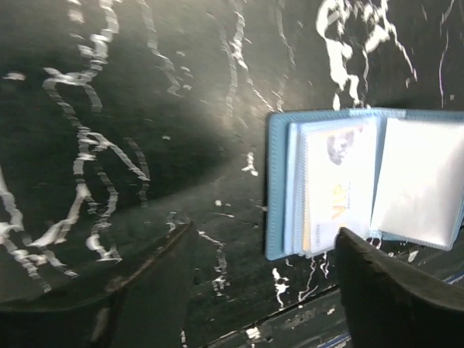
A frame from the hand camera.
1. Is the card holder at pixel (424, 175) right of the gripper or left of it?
Hmm, right.
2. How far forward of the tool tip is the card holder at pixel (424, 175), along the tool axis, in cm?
Something like 8.1 centimetres.
